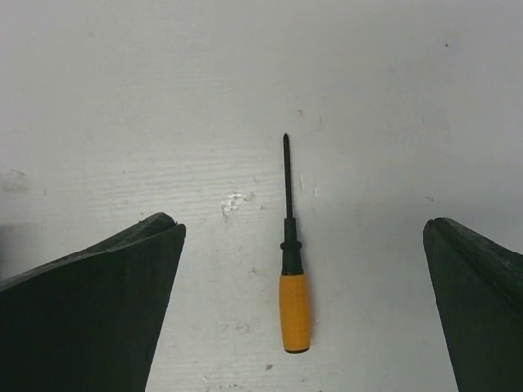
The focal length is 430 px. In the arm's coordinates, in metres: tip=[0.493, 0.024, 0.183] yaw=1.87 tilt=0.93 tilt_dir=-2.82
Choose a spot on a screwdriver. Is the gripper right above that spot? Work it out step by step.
Screwdriver: pixel (293, 298)
Going straight down, the gripper lands at: (312, 208)
Offset right in the picture ≈ -0.013 m
Offset up in the picture ≈ -0.065 m
Picture right, in the arm's axes = (cos(yaw), sin(yaw)) = (cos(1.87), sin(1.87)) = (-0.295, 0.956)
Picture up, in the arm's axes = (-sin(yaw), cos(yaw)) = (-0.956, -0.295)
Move = offset right · picture right + offset up · picture up = -0.013 · (-0.295, 0.956) + (-0.065) · (-0.956, -0.295) = (0.066, 0.007) m
Goal = tip + move = (0.493, 0.024) + (0.066, 0.007) = (0.559, 0.031) m
Distance to move = √(0.066² + 0.007²) = 0.066 m
Lined up (within 0.02 m)? 0.066 ≥ 0.02, so no
